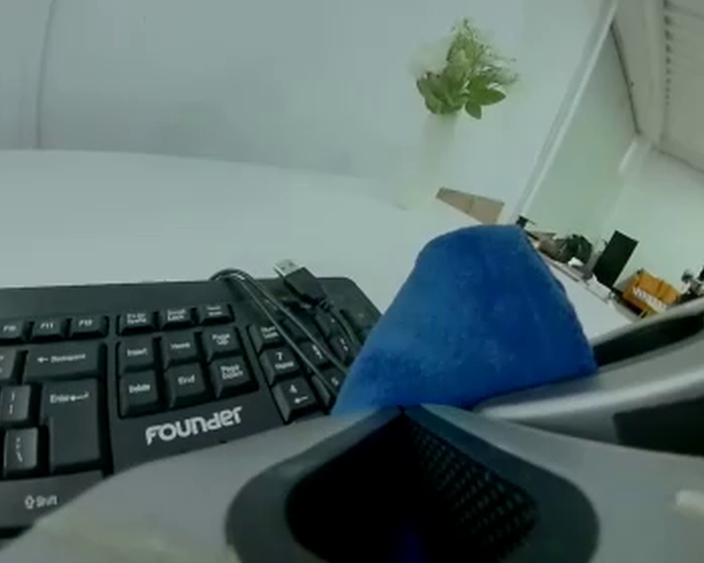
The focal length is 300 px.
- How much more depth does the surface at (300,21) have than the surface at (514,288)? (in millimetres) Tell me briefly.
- 421 mm.
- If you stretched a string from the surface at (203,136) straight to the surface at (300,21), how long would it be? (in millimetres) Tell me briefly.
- Close to 313 mm.
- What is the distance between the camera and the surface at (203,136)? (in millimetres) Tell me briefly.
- That's 563 mm.
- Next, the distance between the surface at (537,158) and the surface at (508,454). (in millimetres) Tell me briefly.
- Around 1808 mm.
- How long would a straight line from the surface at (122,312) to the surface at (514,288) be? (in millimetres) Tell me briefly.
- ~173 mm
